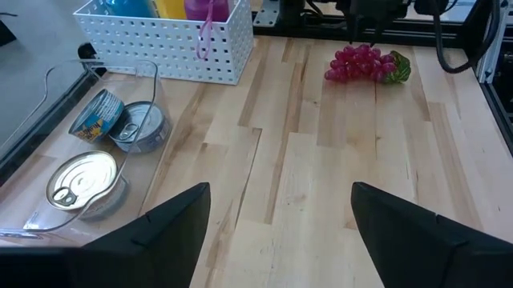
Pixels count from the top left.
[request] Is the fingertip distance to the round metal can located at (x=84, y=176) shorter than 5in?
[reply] No
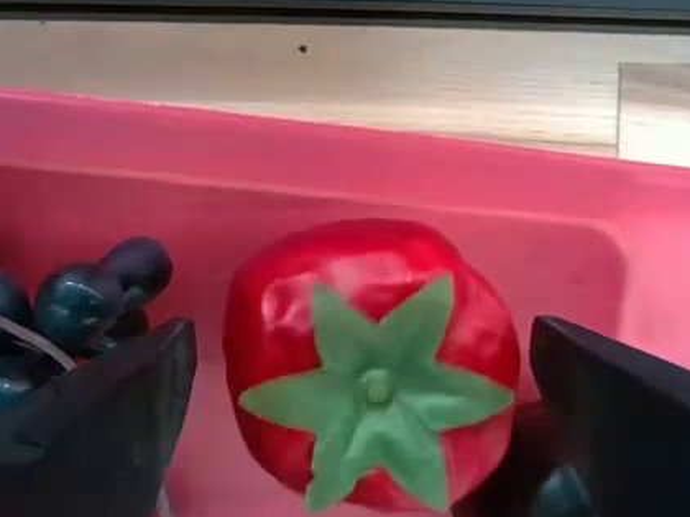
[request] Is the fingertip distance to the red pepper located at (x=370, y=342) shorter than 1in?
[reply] Yes
